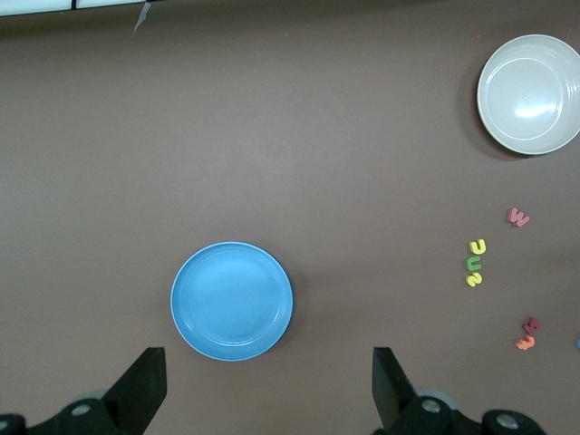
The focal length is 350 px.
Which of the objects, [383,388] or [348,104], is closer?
[383,388]

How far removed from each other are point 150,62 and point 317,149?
0.309m

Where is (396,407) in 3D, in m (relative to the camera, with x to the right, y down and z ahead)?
(0.034, 0.061, 0.115)

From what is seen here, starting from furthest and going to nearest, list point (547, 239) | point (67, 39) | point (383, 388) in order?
point (547, 239) > point (67, 39) > point (383, 388)

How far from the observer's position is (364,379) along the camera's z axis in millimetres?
615

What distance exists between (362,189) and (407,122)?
13.7cm

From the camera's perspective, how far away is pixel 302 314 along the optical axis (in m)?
0.604

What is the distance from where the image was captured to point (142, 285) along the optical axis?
58.9 centimetres

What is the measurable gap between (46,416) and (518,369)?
2.717 ft

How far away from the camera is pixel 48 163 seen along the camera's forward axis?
0.572 meters

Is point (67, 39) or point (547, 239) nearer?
point (67, 39)

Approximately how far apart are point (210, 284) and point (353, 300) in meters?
0.246

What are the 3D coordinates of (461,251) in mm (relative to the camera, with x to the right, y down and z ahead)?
(295, 53, 611)

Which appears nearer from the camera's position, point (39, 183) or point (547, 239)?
point (39, 183)

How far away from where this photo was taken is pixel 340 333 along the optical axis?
60.9 cm

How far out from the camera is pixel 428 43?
0.591m

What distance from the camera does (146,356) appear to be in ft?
0.453

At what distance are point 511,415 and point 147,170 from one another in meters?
0.587

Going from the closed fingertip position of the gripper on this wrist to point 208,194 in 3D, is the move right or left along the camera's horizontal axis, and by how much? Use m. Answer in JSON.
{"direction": "left", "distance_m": 0.130}

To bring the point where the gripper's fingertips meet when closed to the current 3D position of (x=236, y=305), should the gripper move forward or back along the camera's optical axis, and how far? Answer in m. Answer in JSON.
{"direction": "forward", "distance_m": 0.428}

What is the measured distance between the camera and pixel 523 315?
62.2cm

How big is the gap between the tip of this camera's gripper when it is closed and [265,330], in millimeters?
446

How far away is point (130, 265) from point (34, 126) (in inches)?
10.77

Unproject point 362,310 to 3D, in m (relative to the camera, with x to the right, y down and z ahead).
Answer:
(0.122, 0.154, 0.609)

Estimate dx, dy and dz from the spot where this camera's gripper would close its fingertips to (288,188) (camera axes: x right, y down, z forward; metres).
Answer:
(0.003, -0.117, 0.428)

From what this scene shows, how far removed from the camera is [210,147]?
0.583 meters

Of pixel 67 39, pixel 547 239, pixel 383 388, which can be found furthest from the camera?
pixel 547 239
